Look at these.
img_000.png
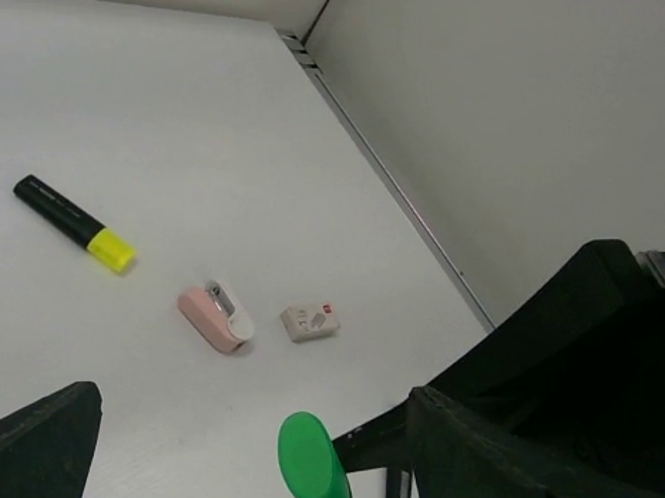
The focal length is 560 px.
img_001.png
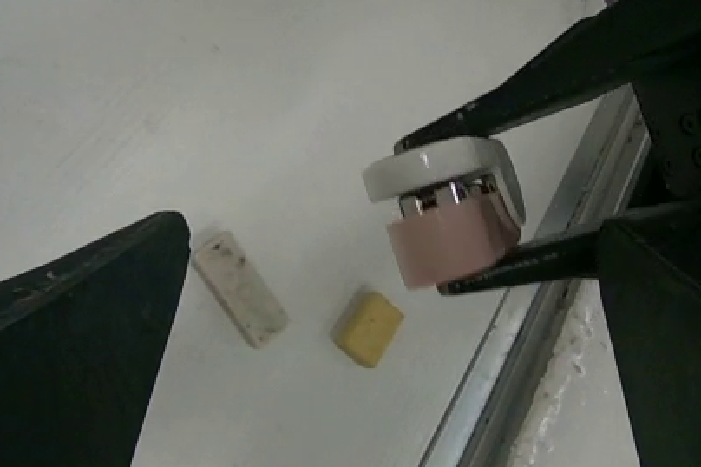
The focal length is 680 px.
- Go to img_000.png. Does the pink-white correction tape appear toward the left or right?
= left
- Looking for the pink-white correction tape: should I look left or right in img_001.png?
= right
